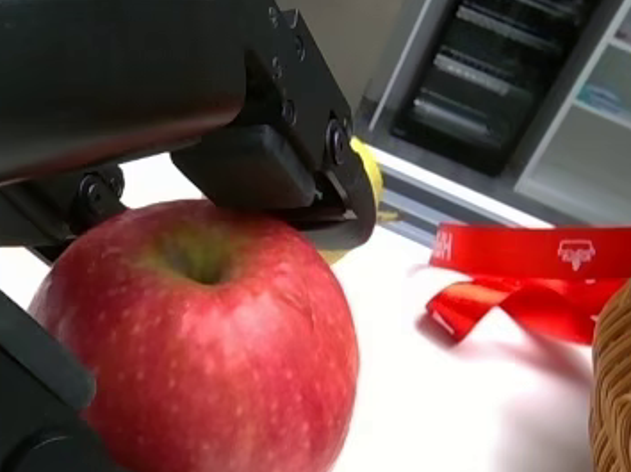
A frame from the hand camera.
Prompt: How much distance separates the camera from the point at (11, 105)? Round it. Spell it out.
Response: Seven centimetres

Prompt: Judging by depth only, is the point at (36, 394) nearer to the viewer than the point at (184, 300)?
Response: Yes

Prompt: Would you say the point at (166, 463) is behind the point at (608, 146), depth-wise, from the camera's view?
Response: No

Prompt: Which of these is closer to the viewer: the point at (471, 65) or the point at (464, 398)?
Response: The point at (464, 398)

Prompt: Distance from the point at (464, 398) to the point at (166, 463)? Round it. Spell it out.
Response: Fifteen centimetres

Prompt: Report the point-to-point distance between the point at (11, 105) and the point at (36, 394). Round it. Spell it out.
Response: Four centimetres

